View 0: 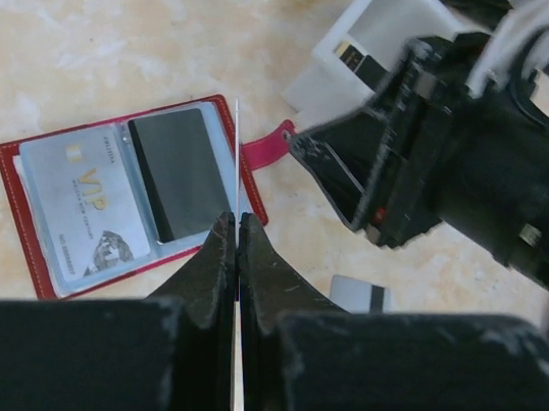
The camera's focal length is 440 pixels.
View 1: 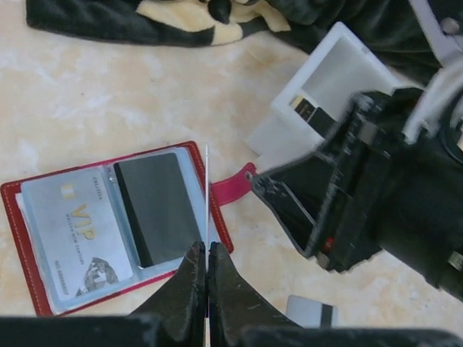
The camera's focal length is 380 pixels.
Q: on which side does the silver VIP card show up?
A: left
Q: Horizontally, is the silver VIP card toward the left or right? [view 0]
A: left
